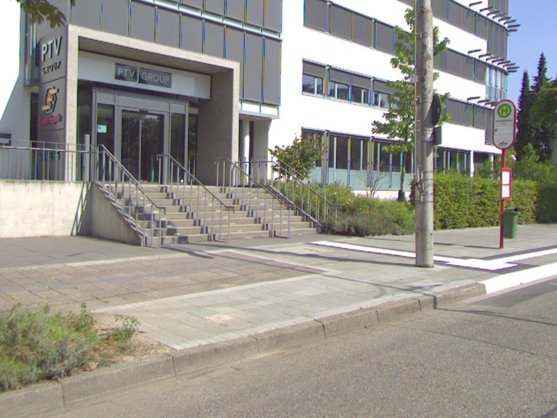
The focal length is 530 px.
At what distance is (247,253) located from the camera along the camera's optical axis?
10.7 metres

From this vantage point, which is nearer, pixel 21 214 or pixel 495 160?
pixel 21 214

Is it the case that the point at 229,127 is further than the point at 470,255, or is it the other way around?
the point at 229,127

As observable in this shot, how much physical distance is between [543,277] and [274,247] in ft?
16.7

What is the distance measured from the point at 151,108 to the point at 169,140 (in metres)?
1.25

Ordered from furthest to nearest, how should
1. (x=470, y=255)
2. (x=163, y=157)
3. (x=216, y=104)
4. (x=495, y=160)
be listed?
(x=495, y=160) → (x=216, y=104) → (x=163, y=157) → (x=470, y=255)

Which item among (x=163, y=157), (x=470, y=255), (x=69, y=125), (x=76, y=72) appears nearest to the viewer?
(x=470, y=255)

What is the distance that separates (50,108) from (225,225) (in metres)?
6.06

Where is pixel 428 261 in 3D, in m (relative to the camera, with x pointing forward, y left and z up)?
(10.18, -2.73, -0.92)

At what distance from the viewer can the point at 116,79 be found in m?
16.4

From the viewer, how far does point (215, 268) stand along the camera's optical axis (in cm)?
887

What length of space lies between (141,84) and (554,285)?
42.5ft

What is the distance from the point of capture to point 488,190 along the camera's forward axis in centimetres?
2075

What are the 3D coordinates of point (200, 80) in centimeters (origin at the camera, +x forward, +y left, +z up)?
(1881, 280, 444)

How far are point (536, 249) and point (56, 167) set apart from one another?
11.5m

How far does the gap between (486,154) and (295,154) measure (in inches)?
1044

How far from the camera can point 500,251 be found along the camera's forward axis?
12.5 meters

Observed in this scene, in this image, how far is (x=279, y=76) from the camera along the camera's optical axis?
23029mm

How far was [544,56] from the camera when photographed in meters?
74.7

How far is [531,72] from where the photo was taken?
252 feet

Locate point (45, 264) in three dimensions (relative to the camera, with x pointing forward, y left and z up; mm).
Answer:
(8396, 3791, -872)

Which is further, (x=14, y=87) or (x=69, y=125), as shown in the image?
(x=14, y=87)

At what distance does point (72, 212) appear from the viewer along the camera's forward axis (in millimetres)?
12746
